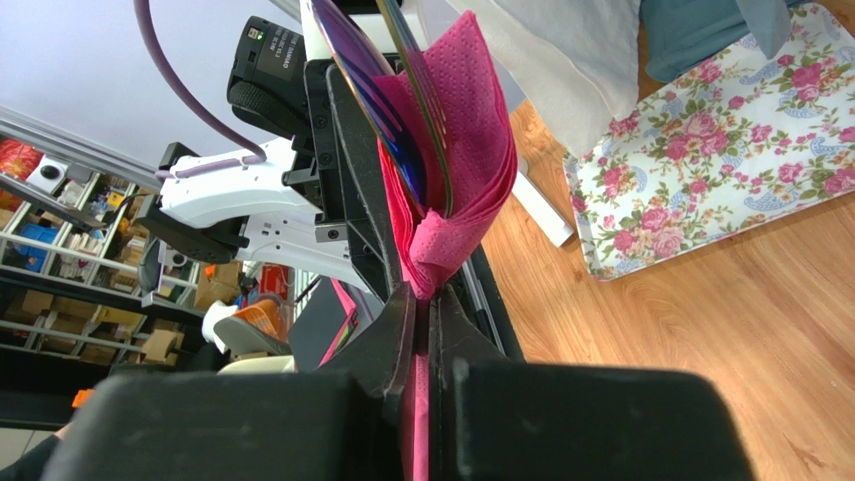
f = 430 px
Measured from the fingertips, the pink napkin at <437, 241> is 37 millimeters away.
